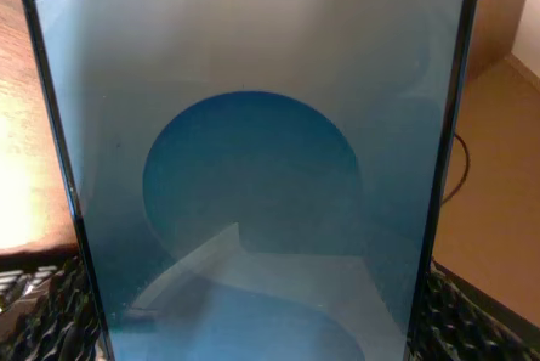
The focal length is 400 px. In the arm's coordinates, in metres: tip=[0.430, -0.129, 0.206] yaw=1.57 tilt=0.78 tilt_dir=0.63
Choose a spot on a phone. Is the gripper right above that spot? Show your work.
Phone: pixel (249, 45)
Going straight down, the gripper lands at: (255, 282)
Error right in the image ~ 0.015 m
Error up in the image ~ 0.048 m
Image right, in the arm's axes = (cos(yaw), sin(yaw)) = (cos(1.57), sin(1.57)) = (0.001, 1.000)
Image up, in the arm's axes = (-sin(yaw), cos(yaw)) = (-1.000, 0.001)
Move = error right * image right + error up * image up = 0.015 * (0.001, 1.000) + 0.048 * (-1.000, 0.001) = (-0.048, 0.015) m
Goal = tip + move = (0.430, -0.129) + (-0.048, 0.015) = (0.382, -0.114) m
Distance to move = sqrt((-0.048)**2 + 0.015**2) = 0.050 m
Lined up (within 0.02 m)? 0.050 >= 0.02, so no
